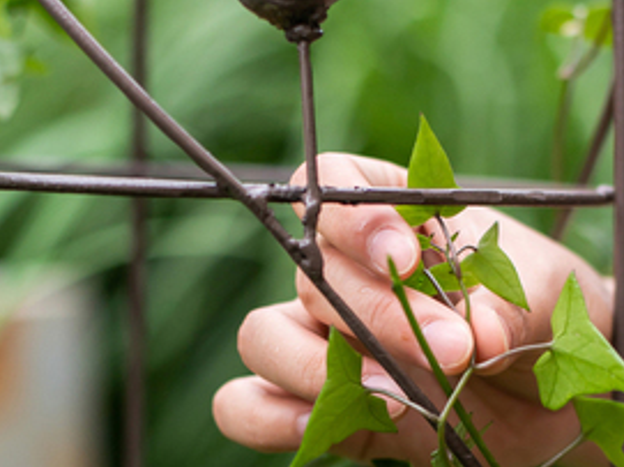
distance from camera to the point at (256, 422)? Use cm.
Answer:
62.7
How far back from the lens is the vertical metal rod located at (309, 150)? Use cm.
Answer:
47.4
By how much does the camera's distance to the point at (293, 330) exceed its distance to the point at (302, 5)? Use cm.
Answer:
9.9
Not the pixel distance, the real one: how far is the vertical metal rod located at (309, 150) from the point at (401, 233)? Use cm.
Answer:
7.2
